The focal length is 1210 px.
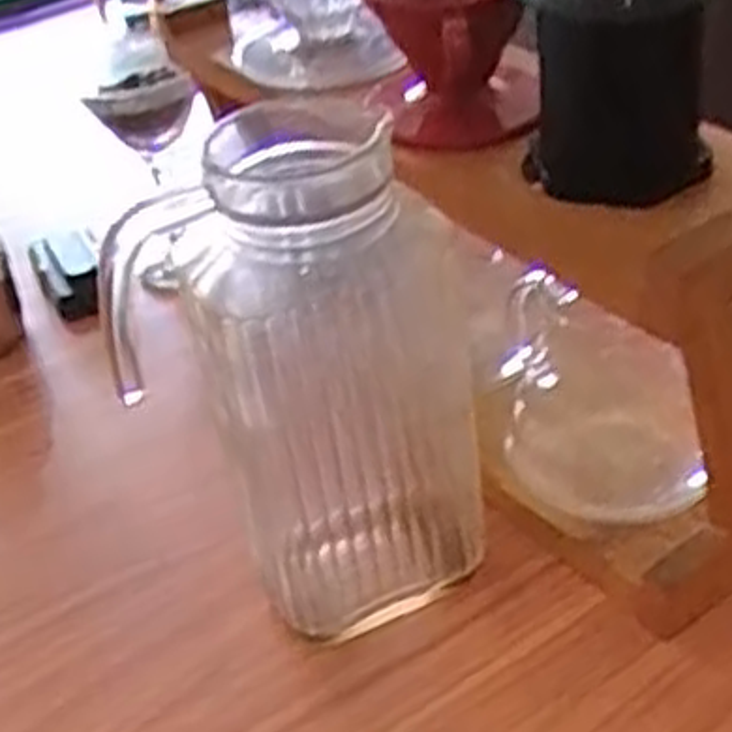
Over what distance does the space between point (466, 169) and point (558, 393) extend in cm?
14.3

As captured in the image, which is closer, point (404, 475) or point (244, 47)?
point (404, 475)

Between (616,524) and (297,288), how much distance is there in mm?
232

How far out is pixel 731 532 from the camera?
0.58 metres

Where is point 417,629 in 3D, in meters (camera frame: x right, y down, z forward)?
(0.026, 0.132, 0.602)

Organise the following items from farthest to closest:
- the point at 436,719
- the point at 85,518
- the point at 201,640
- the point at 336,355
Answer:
the point at 85,518 → the point at 201,640 → the point at 436,719 → the point at 336,355

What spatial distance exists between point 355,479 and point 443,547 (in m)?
0.07

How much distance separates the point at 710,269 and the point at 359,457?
174 mm

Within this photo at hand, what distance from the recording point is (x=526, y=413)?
0.64 meters

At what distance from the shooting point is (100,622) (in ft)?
2.08

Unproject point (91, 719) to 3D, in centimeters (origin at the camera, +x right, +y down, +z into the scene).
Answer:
(-13.3, 17.1, 58.4)

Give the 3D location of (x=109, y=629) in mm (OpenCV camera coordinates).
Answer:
(-133, 137, 628)

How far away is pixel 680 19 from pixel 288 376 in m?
0.21

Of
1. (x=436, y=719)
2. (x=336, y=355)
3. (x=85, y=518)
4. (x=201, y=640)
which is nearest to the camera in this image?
(x=336, y=355)

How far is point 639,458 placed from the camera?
0.62m

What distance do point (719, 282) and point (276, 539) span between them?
0.904 ft

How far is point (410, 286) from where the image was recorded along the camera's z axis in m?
0.50

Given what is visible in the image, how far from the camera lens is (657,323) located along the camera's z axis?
1.598 ft

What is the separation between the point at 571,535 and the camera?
621 millimetres

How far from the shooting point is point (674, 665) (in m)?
0.56

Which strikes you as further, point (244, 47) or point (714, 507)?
point (244, 47)

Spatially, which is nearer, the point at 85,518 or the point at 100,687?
the point at 100,687

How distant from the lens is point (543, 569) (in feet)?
2.02
